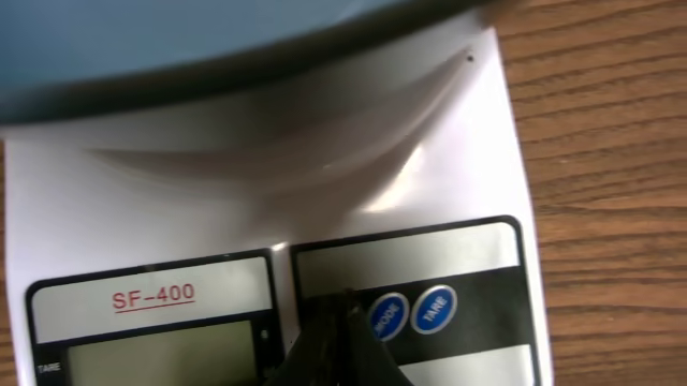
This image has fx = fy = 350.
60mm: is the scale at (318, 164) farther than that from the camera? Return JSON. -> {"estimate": true}
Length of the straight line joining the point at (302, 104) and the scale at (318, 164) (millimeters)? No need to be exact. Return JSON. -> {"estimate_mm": 19}
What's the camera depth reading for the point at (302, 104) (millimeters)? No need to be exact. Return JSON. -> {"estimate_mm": 102}
